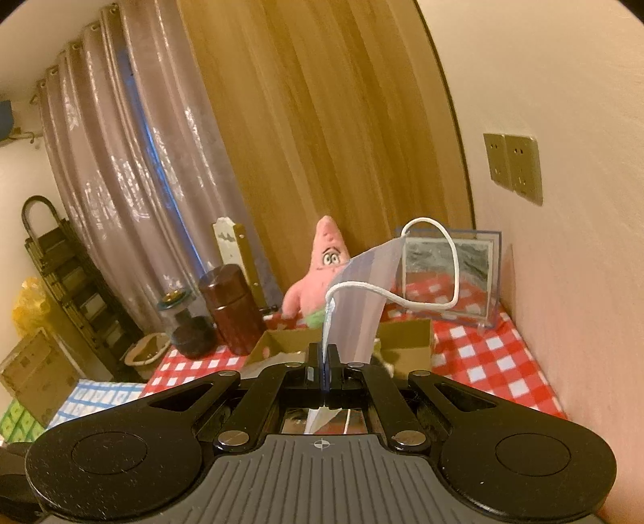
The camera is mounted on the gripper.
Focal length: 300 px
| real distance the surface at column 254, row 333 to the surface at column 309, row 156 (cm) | 41 |
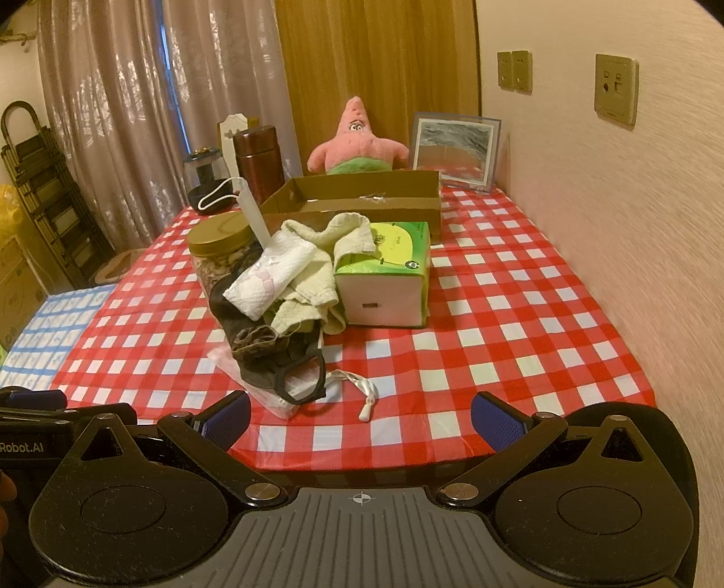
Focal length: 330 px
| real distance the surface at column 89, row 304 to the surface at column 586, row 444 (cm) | 156 |
